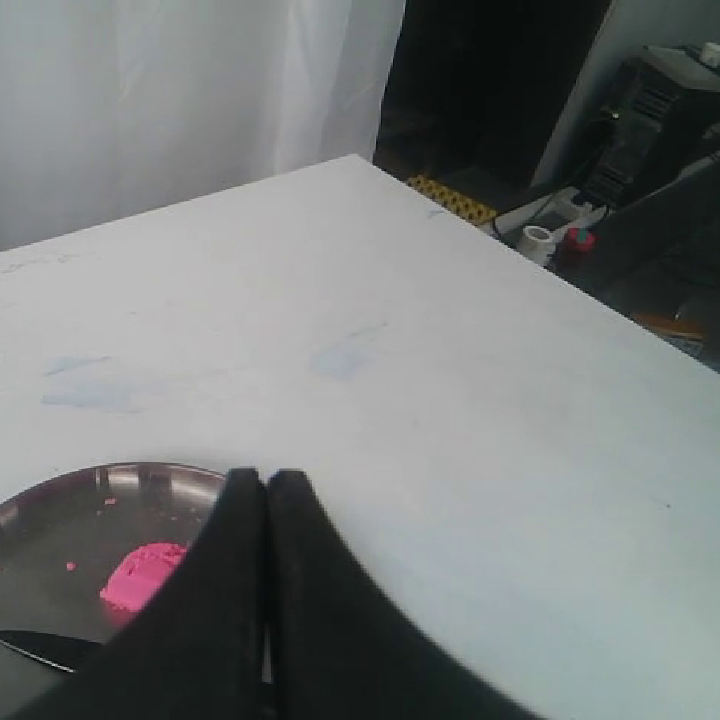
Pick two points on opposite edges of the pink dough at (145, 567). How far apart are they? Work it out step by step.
Actual span ≈ 4.6 cm
Endpoints: (115, 607), (165, 543)
Apparent span = √((165 - 115)² + (607 - 543)²) = 81 px
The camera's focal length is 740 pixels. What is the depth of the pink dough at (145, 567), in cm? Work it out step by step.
Distance = focal length × actual span / apparent span = 740 × 4.6 / 81 = 42.0 cm
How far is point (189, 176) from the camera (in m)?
0.941
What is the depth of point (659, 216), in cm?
258.5
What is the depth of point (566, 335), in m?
0.730
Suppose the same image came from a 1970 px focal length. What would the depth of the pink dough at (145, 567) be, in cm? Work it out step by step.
Distance = focal length × actual span / apparent span = 1970 × 4.6 / 81 = 111.9 cm
